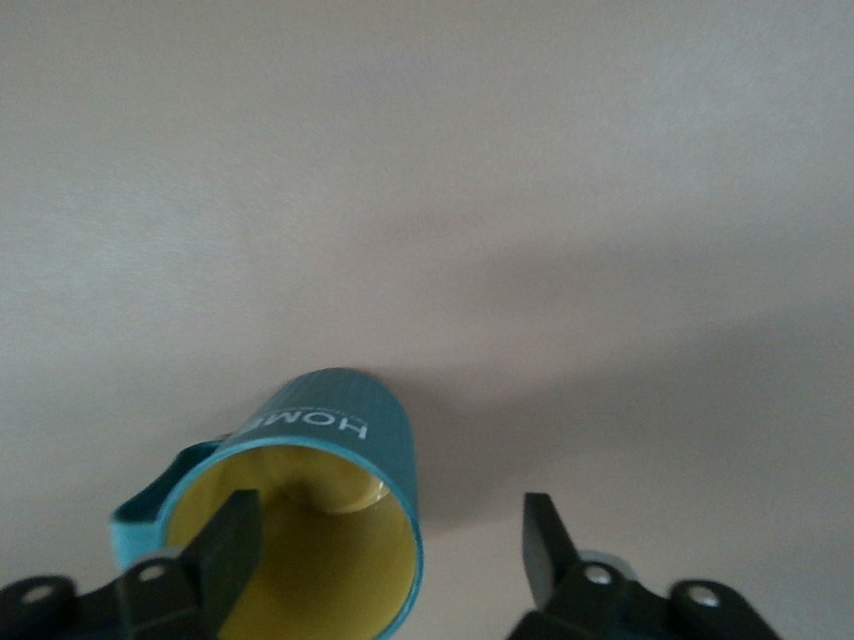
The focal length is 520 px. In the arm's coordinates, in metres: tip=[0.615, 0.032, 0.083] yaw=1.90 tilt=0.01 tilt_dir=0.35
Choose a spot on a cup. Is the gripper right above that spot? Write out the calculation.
Cup: at (351, 572)
Where the gripper would land: (399, 479)
Error right in the image ≈ -0.021 m
Error up in the image ≈ -0.047 m
Image right, in the arm's axes = (cos(yaw), sin(yaw)) = (cos(1.90), sin(1.90)) = (-0.323, 0.946)
Image up, in the arm's axes = (-sin(yaw), cos(yaw)) = (-0.946, -0.323)
Move = error right × image right + error up × image up = -0.021 × (-0.323, 0.946) + (-0.047) × (-0.946, -0.323) = (0.051, -0.005) m
Target = tip + move = (0.615, 0.032) + (0.051, -0.005) = (0.666, 0.027) m
Distance to move = √(0.051² + (-0.005)²) = 0.051 m
Lined up (within 0.02 m)? 0.051 ≥ 0.02, so no
